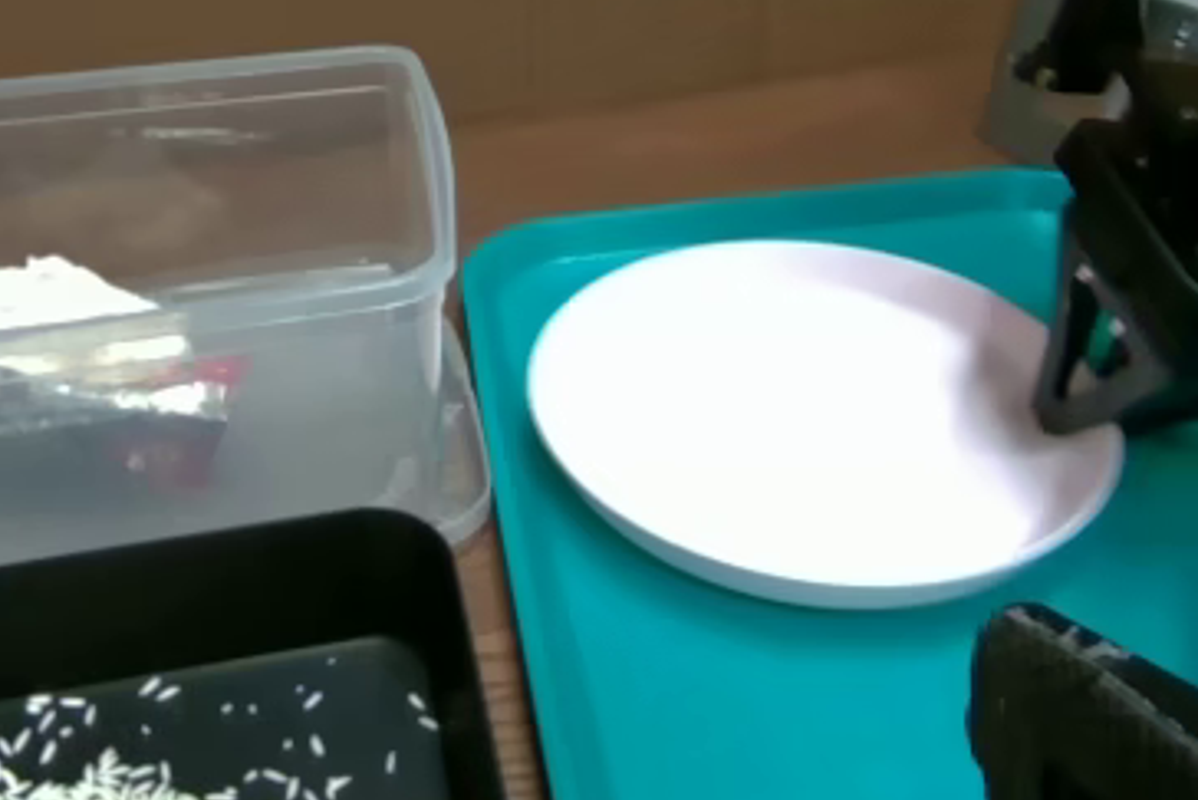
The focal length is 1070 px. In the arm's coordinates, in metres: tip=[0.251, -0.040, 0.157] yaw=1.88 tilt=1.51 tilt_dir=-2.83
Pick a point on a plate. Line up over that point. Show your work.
Plate: at (781, 383)
Going straight down, the gripper lands: below the picture
Offset right in the picture ≈ 0.105 m
Offset up in the picture ≈ 0.249 m
Picture right, in the arm's axes = (cos(yaw), sin(yaw)) = (cos(1.88), sin(1.88)) = (-0.304, 0.953)
Picture up, in the arm's axes = (-sin(yaw), cos(yaw)) = (-0.953, -0.304)
Move = offset right · picture right + offset up · picture up = 0.105 · (-0.304, 0.953) + 0.249 · (-0.953, -0.304) = (-0.269, 0.024) m
Target = tip + move = (0.251, -0.040) + (-0.269, 0.024) = (-0.018, -0.016) m
Length of the move = √((-0.269)² + 0.024²) = 0.270 m
Already lined up (within 0.02 m)? 0.270 ≥ 0.02, so no
